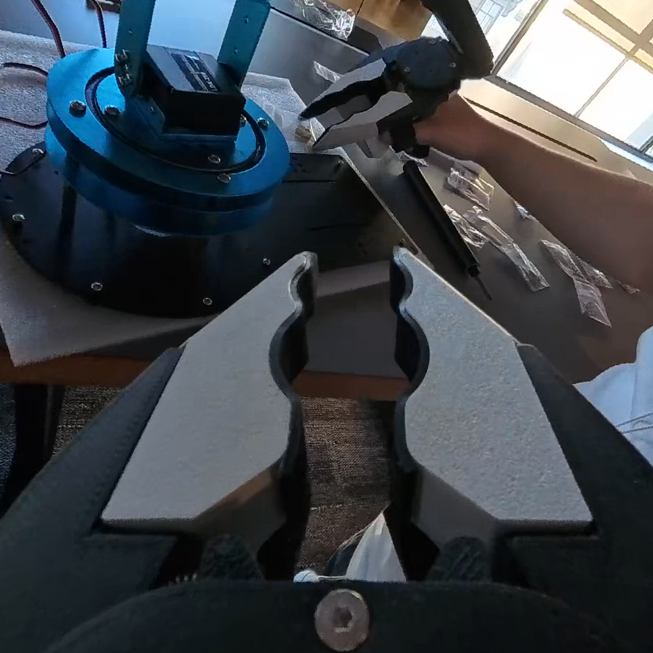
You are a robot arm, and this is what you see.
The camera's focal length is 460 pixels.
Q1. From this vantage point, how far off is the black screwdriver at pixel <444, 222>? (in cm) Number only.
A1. 44.9

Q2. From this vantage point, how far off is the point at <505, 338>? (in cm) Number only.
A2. 9.4

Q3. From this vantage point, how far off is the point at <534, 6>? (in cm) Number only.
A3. 360.2

